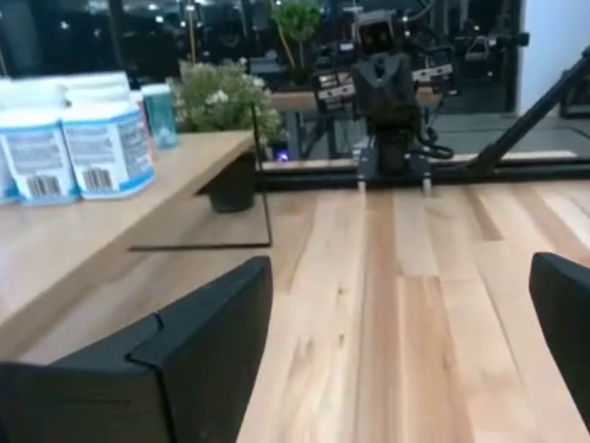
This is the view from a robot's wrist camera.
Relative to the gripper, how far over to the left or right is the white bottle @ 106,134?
left: 17.8 cm

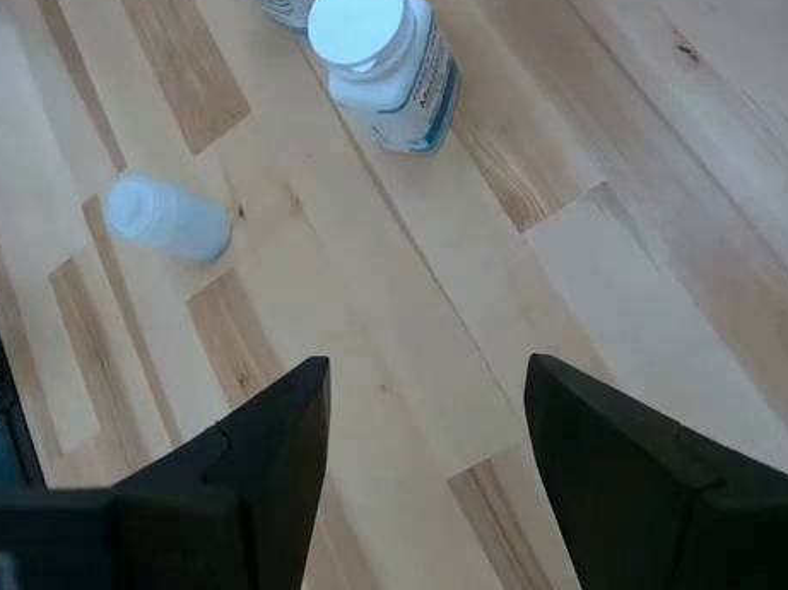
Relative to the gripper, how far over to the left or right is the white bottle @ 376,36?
left: 1.2 cm

